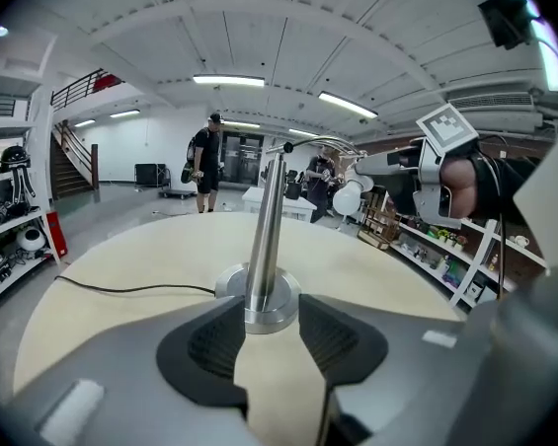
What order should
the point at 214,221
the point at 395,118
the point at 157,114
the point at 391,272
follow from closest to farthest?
1. the point at 391,272
2. the point at 214,221
3. the point at 395,118
4. the point at 157,114

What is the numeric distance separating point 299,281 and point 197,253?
0.914 feet

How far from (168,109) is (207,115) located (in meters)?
1.31

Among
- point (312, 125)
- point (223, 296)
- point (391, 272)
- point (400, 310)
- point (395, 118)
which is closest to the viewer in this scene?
point (223, 296)

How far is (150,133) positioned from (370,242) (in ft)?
22.03

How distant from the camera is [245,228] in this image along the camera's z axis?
598mm

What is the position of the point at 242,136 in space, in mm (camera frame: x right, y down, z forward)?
(-1334, -3219, 4978)

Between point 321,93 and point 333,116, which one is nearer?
point 321,93

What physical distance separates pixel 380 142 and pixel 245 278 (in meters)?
5.17

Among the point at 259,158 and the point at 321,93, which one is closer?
the point at 321,93

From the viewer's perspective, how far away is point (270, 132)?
5.03 metres

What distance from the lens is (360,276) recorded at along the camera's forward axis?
1.273 feet

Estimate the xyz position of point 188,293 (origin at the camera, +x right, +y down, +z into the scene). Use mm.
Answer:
(-169, 133, 235)

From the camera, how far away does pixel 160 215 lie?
249.9 centimetres

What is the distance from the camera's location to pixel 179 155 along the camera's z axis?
3.80m

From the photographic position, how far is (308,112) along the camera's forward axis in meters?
3.77

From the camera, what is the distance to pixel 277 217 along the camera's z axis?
0.20m

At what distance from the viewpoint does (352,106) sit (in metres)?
2.25

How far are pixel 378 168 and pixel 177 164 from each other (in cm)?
521.6

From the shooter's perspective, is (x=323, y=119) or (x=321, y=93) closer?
(x=321, y=93)

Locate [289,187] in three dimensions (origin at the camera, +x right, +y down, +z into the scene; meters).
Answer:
(0.103, -0.332, 1.382)

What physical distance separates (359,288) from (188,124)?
5382 mm

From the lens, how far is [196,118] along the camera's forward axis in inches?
140.65
